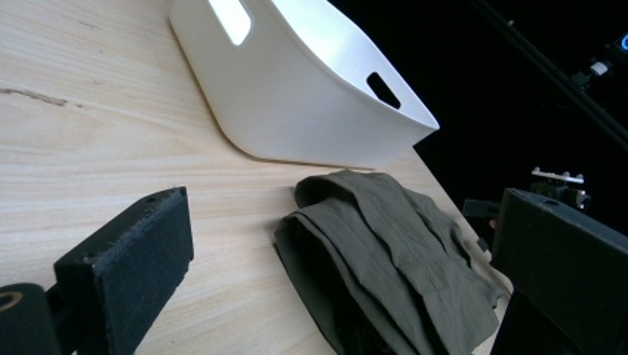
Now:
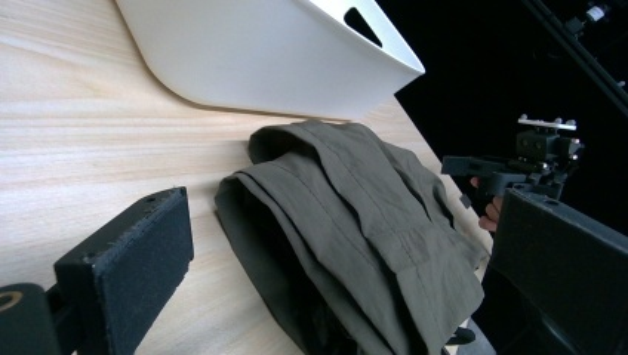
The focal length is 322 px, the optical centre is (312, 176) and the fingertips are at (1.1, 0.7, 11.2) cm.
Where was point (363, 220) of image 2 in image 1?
[393, 253]
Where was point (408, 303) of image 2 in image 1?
[433, 320]
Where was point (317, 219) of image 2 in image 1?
[358, 251]
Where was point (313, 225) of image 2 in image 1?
[355, 255]
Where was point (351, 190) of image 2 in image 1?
[383, 228]
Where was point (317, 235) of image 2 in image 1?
[358, 263]
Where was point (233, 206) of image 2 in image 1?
[287, 240]
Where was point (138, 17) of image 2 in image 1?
[217, 92]
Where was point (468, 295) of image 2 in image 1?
[484, 321]
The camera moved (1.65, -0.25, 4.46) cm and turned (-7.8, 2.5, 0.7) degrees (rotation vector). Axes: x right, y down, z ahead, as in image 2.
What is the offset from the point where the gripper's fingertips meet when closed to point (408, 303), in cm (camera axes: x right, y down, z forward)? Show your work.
Match in image 1: (433, 320)
Lens distortion: small
Without the rotation = (433, 320) rotated by (7.8, -2.5, -0.7) degrees = (413, 267)
Parallax in y = 267 - 303 = -36 px
Pixels from centre = 267 - 176 = 91 px
Depth = (focal length * move down - pixels from centre * move ahead) / parallax = (322 * (-0.25) - 91 * 4.46) / (-36) = (-80.5 - 405.86) / (-36) = -486.36 / (-36) = 13.5 cm
Right of the camera = (x - centre x) * depth / focal length = (408 - 312) * 13.5 / 322 = 4.0 cm
Down from the camera = (y - centre y) * depth / focal length = (303 - 176) * 13.5 / 322 = 5.3 cm
From the fingertips = (right, down, depth) - fingertips = (4.0, 5.3, 13.5) - (1.1, 0.7, 11.2) = (2.9, 4.6, 2.3) cm
Would the fingertips close on that exact spot? no
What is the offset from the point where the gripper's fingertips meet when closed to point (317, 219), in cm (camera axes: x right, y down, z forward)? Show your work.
Match in image 1: (358, 251)
Lens distortion: small
Without the rotation = (358, 251) rotated by (7.8, -2.5, -0.7) degrees = (344, 205)
Parallax in x = 344 - 317 = 27 px
Pixels from centre = 344 - 312 = 32 px
Depth = (focal length * move right - pixels from centre * move ahead) / parallax = (322 * 1.65 - 32 * 4.46) / 27 = (531.3 - 142.72) / 27 = 388.58 / 27 = 14.4 cm
Right of the camera = (x - centre x) * depth / focal length = (317 - 312) * 14.4 / 322 = 0.2 cm
Down from the camera = (y - centre y) * depth / focal length = (219 - 176) * 14.4 / 322 = 1.9 cm
From the fingertips = (right, down, depth) - fingertips = (0.2, 1.9, 14.4) - (1.1, 0.7, 11.2) = (-0.9, 1.2, 3.2) cm
Would the fingertips close on that exact spot? no
